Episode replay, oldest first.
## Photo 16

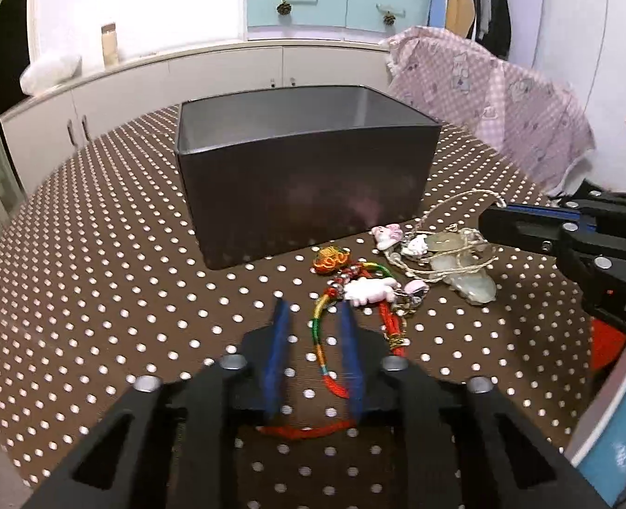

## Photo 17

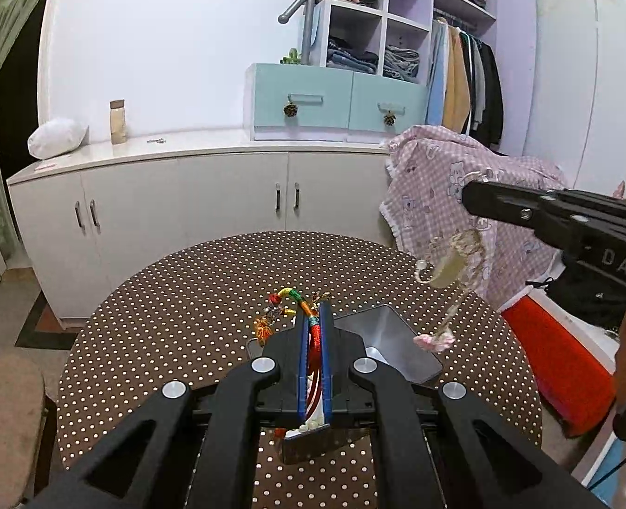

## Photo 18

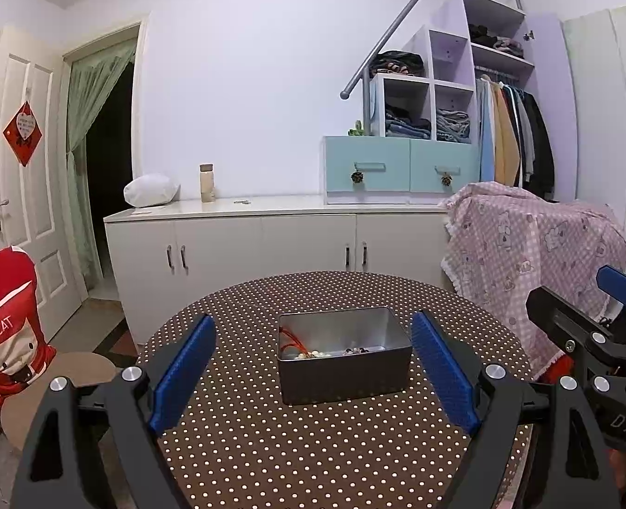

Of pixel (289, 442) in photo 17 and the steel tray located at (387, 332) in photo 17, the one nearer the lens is pixel (289, 442) in photo 17.
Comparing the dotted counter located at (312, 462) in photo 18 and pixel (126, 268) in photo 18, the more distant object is pixel (126, 268) in photo 18.
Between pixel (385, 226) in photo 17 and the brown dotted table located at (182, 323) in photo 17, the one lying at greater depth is pixel (385, 226) in photo 17.
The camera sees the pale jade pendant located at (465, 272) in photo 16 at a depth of 13.9 centimetres.
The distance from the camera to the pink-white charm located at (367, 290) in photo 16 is 12.9 centimetres.
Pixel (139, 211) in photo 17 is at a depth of 84.7 centimetres.
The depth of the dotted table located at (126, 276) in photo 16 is 13.8 centimetres.
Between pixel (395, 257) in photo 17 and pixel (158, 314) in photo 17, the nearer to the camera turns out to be pixel (158, 314) in photo 17.
